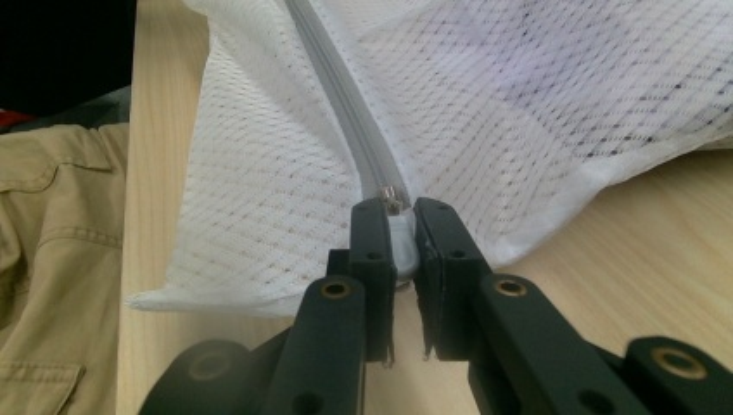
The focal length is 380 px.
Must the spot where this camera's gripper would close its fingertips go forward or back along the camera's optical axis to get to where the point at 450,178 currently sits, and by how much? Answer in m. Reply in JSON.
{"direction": "forward", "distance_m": 0.038}

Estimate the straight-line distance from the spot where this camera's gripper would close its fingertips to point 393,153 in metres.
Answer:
0.039

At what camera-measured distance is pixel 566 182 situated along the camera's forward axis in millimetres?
149

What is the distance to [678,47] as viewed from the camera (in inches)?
6.18

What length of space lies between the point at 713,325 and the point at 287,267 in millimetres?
159

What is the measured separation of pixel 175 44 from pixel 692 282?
389 mm

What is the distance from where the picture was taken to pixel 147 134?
24.5cm

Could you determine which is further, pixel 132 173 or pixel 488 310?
pixel 132 173

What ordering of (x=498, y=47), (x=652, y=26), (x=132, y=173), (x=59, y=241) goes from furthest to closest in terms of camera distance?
(x=59, y=241)
(x=132, y=173)
(x=498, y=47)
(x=652, y=26)

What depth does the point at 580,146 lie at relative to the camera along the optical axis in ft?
0.512

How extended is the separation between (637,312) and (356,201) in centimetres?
11.7

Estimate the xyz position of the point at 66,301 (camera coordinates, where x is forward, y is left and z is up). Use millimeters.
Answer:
(228, 183, -57)

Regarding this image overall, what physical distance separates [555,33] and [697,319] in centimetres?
14.0

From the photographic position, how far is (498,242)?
0.478ft

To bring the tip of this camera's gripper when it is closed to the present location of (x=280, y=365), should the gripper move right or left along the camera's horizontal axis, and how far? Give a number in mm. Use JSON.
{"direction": "left", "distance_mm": 21}

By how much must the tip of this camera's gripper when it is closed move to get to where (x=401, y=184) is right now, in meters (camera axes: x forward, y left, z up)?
(0.014, -0.003, 0.016)

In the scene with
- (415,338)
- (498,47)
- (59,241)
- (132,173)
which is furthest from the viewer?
(59,241)

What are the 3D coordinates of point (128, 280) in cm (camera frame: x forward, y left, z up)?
(17.0, 10.8, -3.3)

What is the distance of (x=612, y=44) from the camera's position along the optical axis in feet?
0.553

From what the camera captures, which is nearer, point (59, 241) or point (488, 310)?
point (488, 310)

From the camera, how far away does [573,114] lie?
16.5 centimetres

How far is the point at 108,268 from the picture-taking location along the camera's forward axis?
255 millimetres

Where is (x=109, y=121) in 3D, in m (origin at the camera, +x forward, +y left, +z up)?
(1.457, 0.999, 0.339)

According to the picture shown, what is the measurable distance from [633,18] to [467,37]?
7.4 cm

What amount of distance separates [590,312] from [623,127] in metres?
0.075

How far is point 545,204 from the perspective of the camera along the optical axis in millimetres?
149

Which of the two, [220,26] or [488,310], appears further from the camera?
[220,26]
